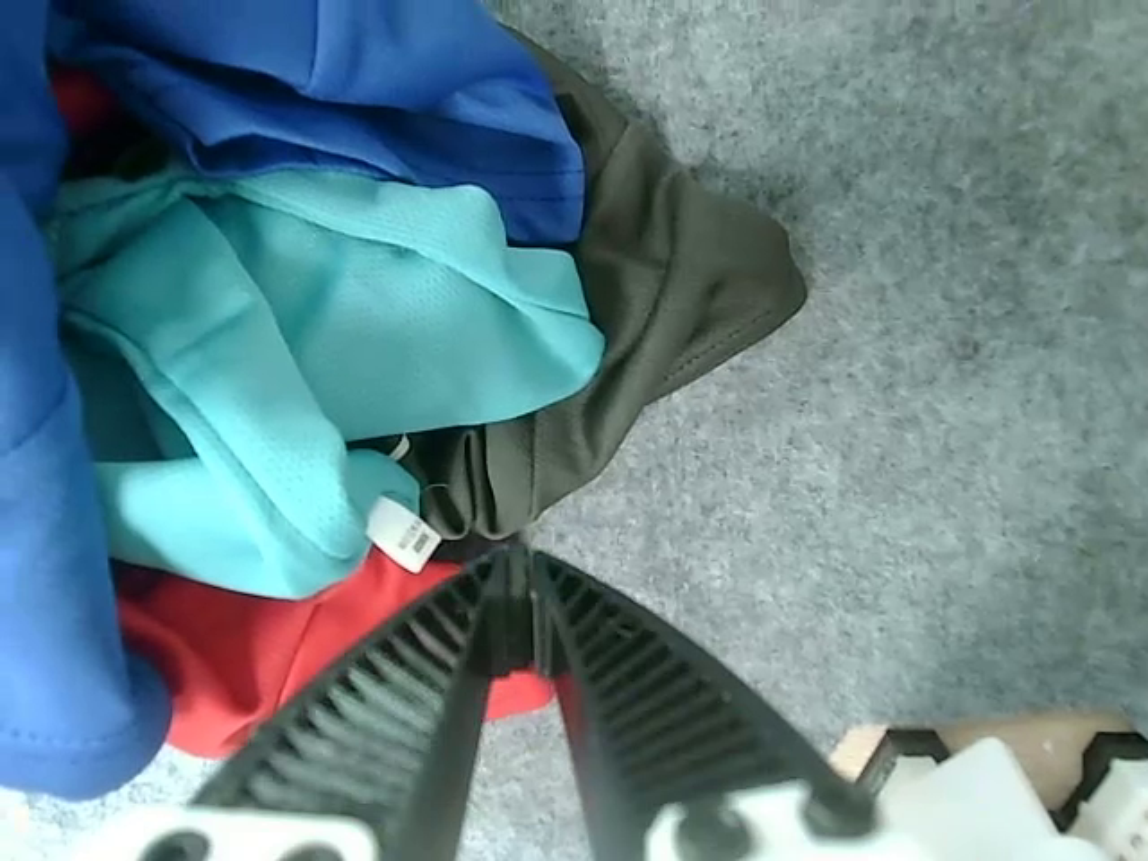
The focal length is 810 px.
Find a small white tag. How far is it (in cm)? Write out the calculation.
Pixel: (409, 533)
Edge pixels: (385, 555), (413, 513)
Apparent size = √((413 - 385)² + (555 - 513)²) = 50 px
True size ≈ 1.0 cm
Depth = focal length · true size / apparent size = 810 · 1.0 / 50 = 16.2 cm
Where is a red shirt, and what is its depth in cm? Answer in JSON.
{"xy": [234, 655], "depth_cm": 17.2}
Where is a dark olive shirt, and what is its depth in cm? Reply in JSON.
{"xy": [680, 287], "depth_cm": 19.6}
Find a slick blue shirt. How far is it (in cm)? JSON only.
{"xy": [361, 90], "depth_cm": 16.1}
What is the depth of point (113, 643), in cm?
13.7
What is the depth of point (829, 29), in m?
0.210
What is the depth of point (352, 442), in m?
0.178
